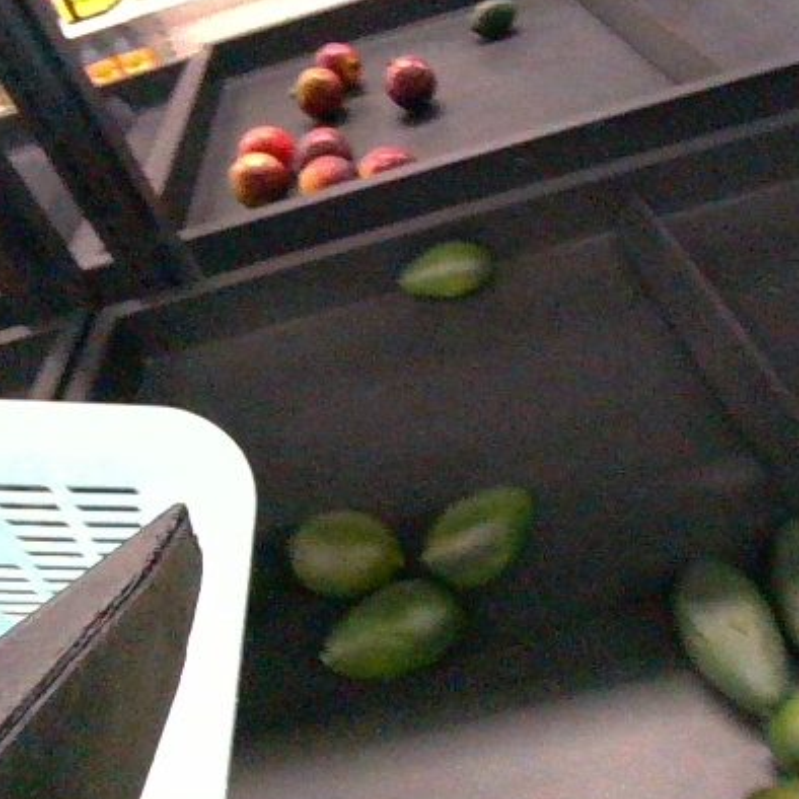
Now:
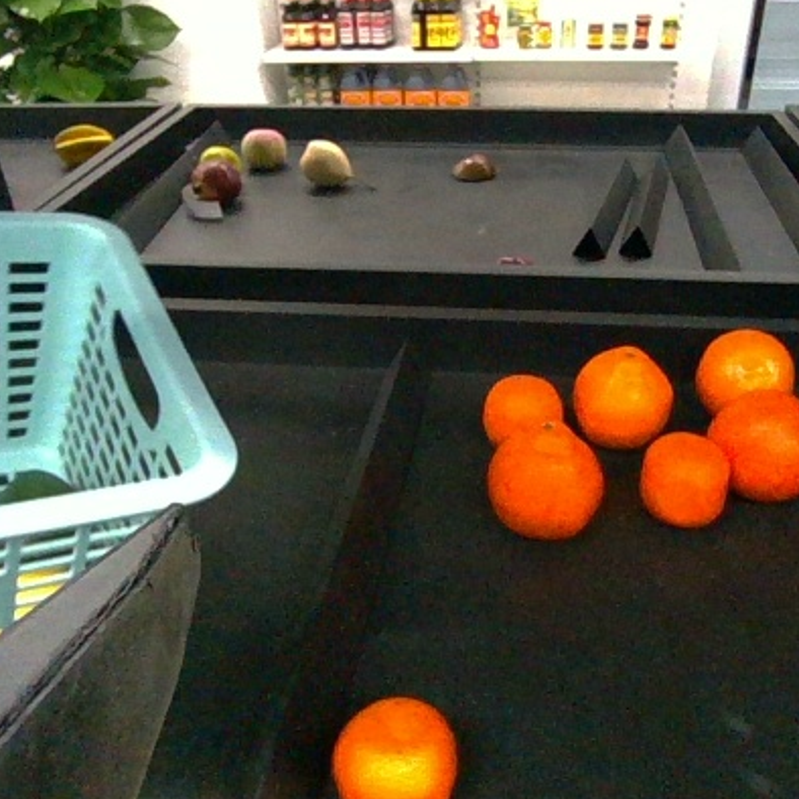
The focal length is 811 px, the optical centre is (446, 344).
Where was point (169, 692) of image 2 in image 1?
on the gripper
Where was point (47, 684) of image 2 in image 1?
on the gripper
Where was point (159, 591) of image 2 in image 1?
on the gripper
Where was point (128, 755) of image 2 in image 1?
on the gripper
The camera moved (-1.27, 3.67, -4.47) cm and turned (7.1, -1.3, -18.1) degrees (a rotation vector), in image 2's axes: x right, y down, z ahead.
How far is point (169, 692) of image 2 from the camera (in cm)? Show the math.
Match in image 1: it moves with the camera, so can't triangulate
Depth by eye ~ 9.1 cm
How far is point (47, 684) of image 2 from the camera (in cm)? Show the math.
Match in image 1: it moves with the camera, so can't triangulate
Depth by eye ~ 7.0 cm
